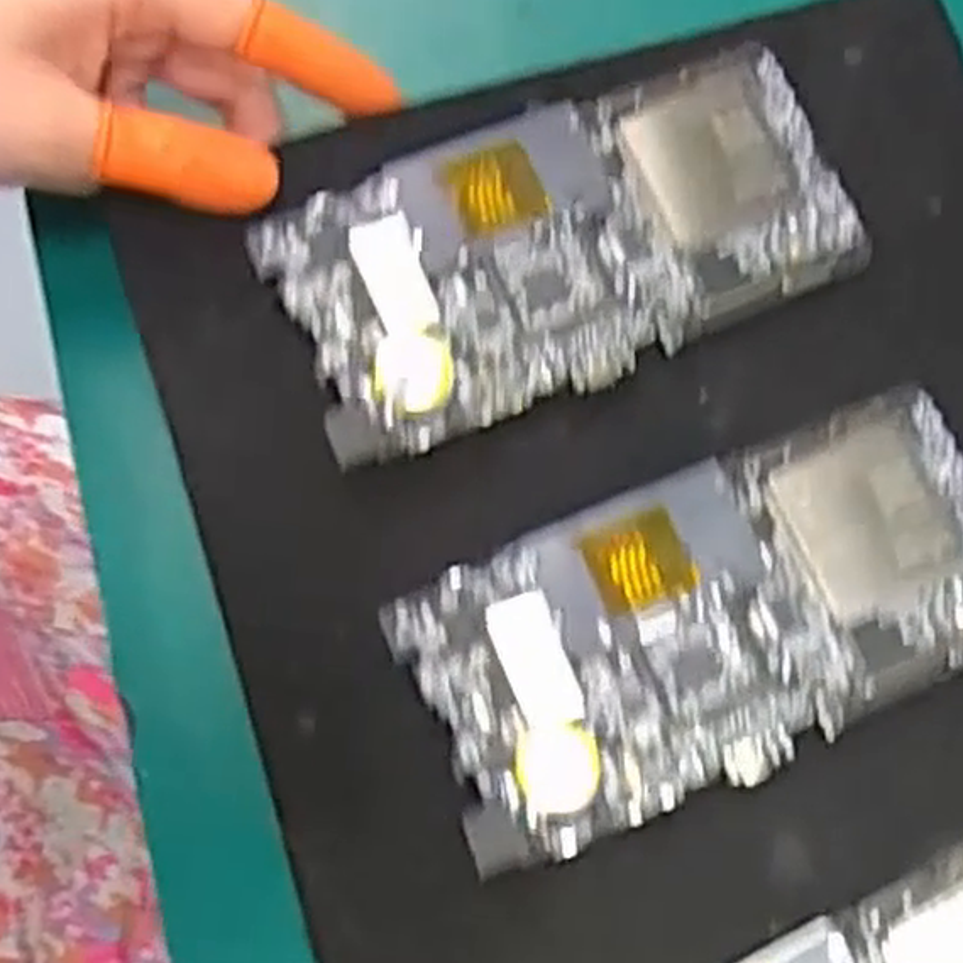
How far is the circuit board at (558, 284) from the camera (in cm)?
34.4
